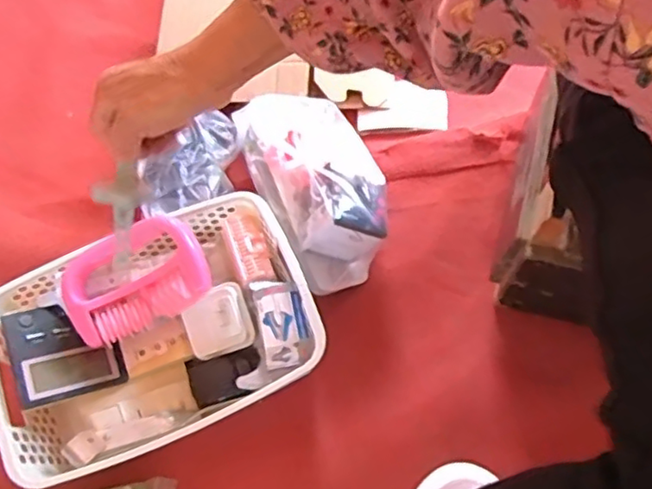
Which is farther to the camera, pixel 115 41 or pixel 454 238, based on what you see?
pixel 115 41

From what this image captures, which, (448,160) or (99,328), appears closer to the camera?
(99,328)

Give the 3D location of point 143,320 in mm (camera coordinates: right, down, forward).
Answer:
(-167, 70, 565)

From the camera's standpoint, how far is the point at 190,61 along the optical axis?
1.298 ft

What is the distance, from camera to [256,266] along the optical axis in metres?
0.582

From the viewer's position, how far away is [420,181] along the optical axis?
690mm

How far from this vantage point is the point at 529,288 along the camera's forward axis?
55.3 centimetres

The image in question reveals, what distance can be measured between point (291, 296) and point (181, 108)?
218 mm

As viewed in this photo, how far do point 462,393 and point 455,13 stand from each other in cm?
48.5

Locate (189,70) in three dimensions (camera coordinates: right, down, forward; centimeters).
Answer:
(-8.8, -11.2, 39.6)

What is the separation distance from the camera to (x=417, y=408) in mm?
609

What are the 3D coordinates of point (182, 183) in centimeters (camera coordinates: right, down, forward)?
(-14.6, -6.2, 62.7)

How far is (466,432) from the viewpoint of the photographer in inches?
23.38

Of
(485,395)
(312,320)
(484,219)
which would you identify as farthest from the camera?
(484,219)

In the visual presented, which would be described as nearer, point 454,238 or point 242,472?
point 242,472

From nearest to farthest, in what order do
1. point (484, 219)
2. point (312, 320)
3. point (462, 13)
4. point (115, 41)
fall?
point (462, 13) → point (312, 320) → point (484, 219) → point (115, 41)

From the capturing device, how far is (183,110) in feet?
1.339

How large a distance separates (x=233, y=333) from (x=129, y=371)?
11.3 centimetres

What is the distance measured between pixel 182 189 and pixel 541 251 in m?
0.349

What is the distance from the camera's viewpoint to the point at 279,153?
63.3 cm

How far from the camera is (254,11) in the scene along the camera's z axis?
1.259 ft

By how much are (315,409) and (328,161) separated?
0.246 m

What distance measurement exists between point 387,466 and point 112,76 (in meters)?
0.416
